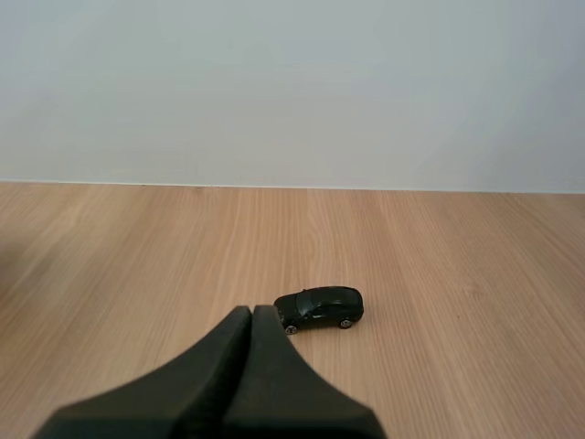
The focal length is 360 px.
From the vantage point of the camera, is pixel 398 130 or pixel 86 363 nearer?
pixel 86 363

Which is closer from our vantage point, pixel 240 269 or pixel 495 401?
pixel 495 401

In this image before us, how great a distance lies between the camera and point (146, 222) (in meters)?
0.370

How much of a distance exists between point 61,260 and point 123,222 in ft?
0.225

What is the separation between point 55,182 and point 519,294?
51.2 cm

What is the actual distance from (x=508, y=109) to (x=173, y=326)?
0.392 meters

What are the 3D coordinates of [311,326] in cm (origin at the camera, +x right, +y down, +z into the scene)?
(1.2, 7.6, 25.9)

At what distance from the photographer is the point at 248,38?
1.094 feet

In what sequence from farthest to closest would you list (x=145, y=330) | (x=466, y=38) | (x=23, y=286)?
1. (x=466, y=38)
2. (x=23, y=286)
3. (x=145, y=330)

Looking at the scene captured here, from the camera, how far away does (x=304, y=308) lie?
257 mm

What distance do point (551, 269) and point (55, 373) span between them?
40.8 centimetres

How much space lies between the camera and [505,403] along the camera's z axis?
0.220m

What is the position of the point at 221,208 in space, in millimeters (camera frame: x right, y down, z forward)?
(-81, -16, 393)

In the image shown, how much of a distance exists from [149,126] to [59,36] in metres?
0.109

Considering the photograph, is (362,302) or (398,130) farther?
(398,130)

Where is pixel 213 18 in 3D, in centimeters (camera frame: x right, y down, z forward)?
(-7.5, -18.8, 32.3)

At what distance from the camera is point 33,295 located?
0.286 metres

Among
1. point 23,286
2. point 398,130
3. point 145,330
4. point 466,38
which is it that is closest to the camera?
point 145,330

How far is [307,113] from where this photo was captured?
37.6 cm

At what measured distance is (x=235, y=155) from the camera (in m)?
0.405

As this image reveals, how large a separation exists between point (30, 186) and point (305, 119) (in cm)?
34.1

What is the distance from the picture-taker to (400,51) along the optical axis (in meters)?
0.342

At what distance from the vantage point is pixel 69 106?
0.371m
